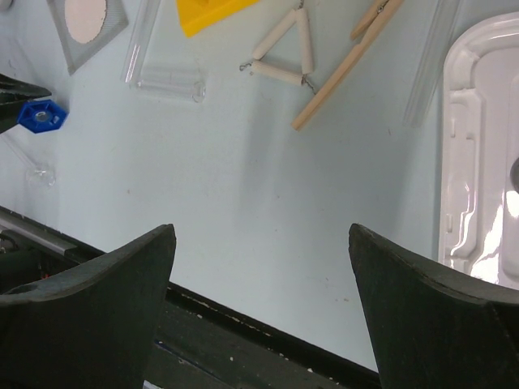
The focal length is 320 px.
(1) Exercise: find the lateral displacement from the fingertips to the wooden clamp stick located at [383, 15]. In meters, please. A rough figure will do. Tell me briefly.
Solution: Something like 0.10 m right.
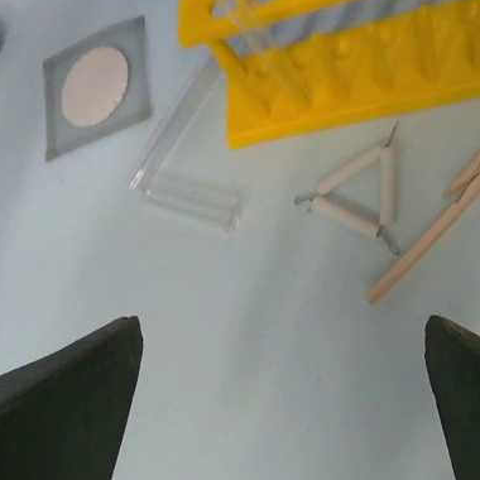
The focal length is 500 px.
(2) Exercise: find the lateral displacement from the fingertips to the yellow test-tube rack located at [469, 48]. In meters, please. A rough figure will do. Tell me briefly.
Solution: Something like 0.13 m right.
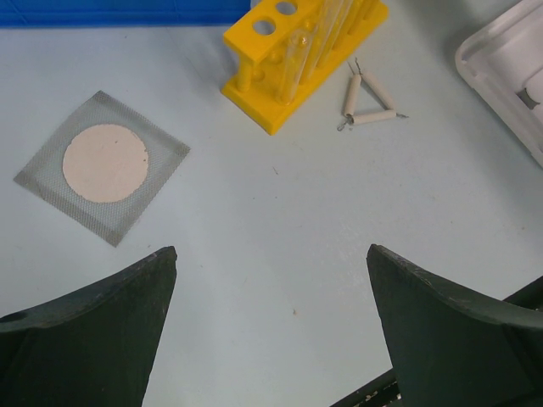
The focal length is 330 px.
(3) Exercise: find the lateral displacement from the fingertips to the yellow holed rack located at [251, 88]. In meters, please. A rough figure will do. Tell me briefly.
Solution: Something like 0.02 m left.
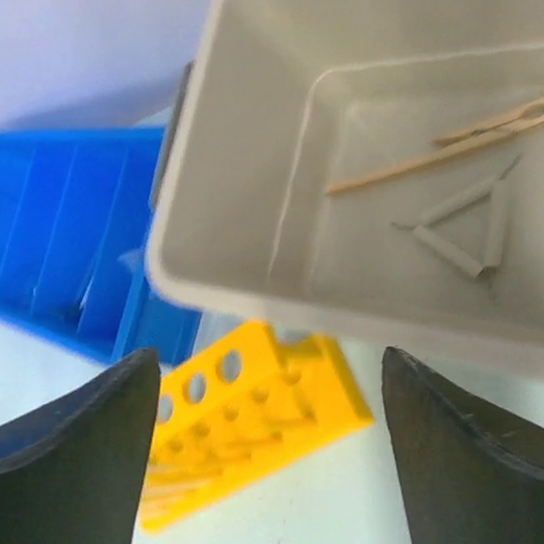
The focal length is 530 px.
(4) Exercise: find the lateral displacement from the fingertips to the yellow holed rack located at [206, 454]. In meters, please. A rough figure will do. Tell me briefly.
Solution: Something like 0.05 m left.
